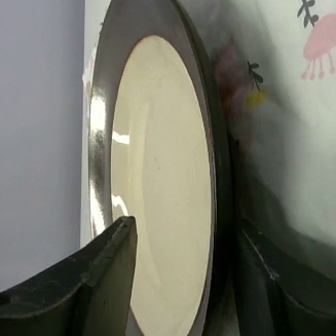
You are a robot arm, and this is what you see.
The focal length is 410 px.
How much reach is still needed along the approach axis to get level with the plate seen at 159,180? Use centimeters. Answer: around 6.8 cm
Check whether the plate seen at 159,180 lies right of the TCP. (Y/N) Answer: N
